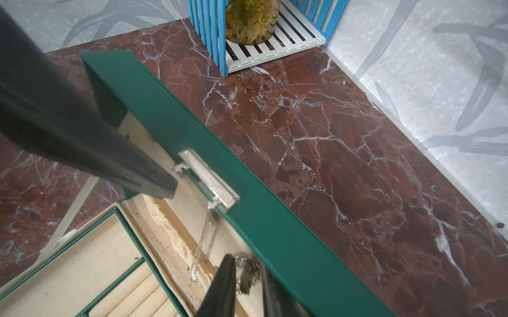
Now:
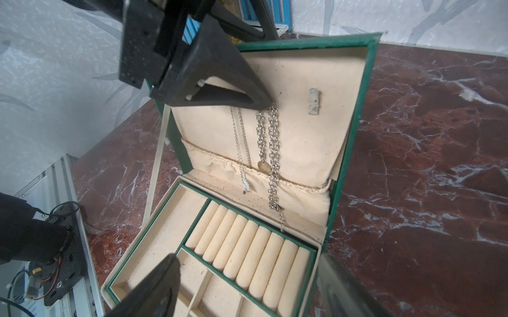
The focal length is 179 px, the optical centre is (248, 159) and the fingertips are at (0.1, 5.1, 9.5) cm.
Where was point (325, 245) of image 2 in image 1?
out of view
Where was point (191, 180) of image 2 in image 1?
[131, 216]
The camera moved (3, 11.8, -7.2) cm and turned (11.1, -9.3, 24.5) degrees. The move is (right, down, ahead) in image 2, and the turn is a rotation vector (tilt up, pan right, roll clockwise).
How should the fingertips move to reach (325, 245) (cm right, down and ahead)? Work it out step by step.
Match in image 1: out of view, so can't triangulate
Depth by eye ≈ 18.6 cm
Right of the camera ≈ 8.0 cm
Down from the camera ≈ 8.3 cm
From the fingertips = (right, down, depth) - fingertips = (8.0, 8.3, 18.6) - (0.1, 5.1, 9.5) = (7.9, 3.2, 9.1) cm
Between the fingers? no
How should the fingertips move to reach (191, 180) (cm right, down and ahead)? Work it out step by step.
Match in image 1: (131, 216)
Lens distortion: small
Without the rotation = (131, 216) rotated by (-11.1, 9.3, -24.5) degrees = (199, 290)
Shift in y = 290 - 180 = 110 px
Pixels from centre = 290 - 159 = 131 px
Depth = (focal length × move down - pixels from centre × move ahead) / shift = (179 × 11.8 - 131 × (-7.2)) / 110 = (2112.2 - (-943.2)) / 110 = 3055.4 / 110 = 27.8 cm
Right of the camera ≈ -8.7 cm
Down from the camera ≈ 2.9 cm
From the fingertips = (right, down, depth) - fingertips = (-8.7, 2.9, 27.8) - (0.1, 5.1, 9.5) = (-8.8, -2.2, 18.3) cm
Between the fingers? no
